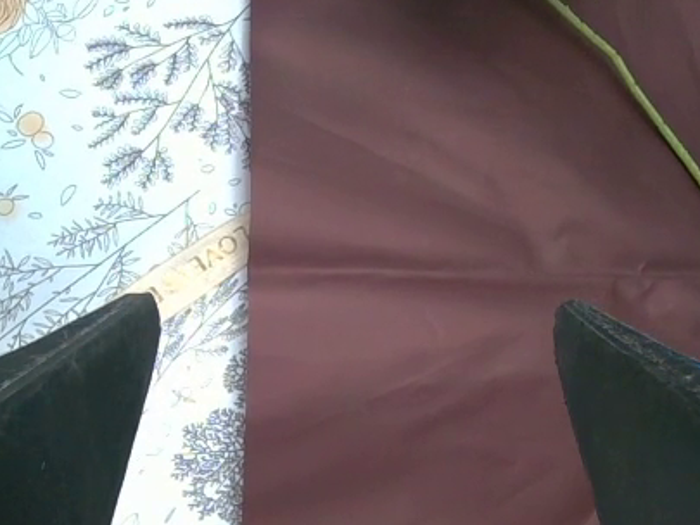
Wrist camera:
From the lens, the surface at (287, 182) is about thirty-five centimetres away.
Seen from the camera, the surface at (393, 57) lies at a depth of thirty-seven centimetres.
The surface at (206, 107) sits thirty-five centimetres from the camera.
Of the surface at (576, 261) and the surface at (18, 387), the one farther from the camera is the surface at (576, 261).
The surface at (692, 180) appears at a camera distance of forty-two centimetres.
